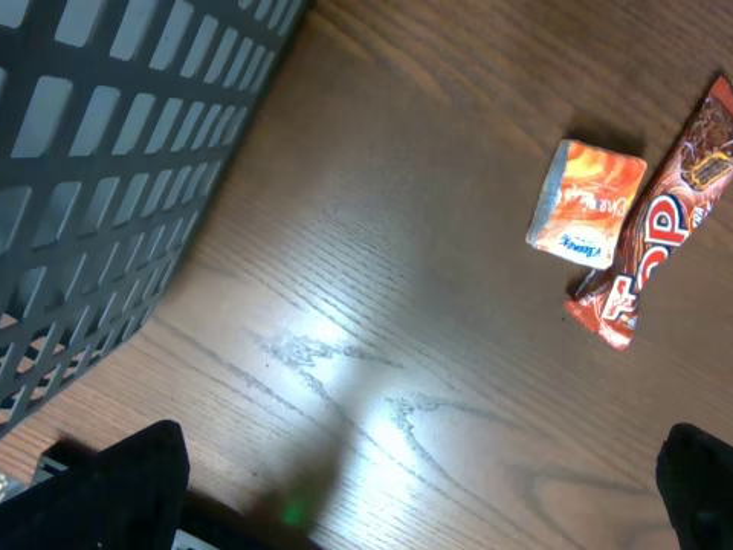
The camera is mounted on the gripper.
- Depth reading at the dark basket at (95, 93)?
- The camera is 16.5 cm from the dark basket.
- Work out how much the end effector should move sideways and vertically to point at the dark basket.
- Translate 10.8 cm to the left and 5.4 cm up.
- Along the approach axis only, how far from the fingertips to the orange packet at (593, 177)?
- Around 23.4 cm forward.
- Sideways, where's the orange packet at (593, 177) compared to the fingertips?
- I'd say 10.9 cm to the right.
